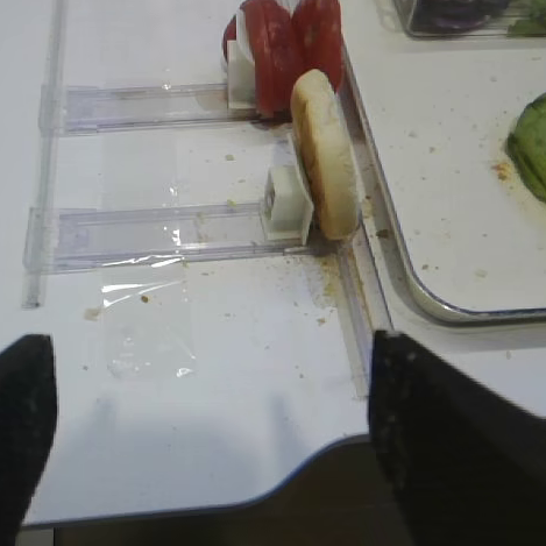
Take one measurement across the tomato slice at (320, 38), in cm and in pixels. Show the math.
Real span ~ 2.6 cm
Endpoints: (300, 40), (341, 37)
Span in the image = sqrt((341 - 300)**2 + (40 - 37)**2) = 41 px
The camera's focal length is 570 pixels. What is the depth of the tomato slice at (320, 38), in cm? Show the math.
Depth = focal length * real span / span in the image = 570 * 2.6 / 41 = 36.1 cm
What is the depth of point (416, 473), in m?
0.098
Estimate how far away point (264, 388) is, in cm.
27.8
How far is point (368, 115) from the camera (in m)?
0.375
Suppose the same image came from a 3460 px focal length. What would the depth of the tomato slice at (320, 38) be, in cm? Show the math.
Depth = focal length * real span / span in the image = 3460 * 2.6 / 41 = 219.4 cm
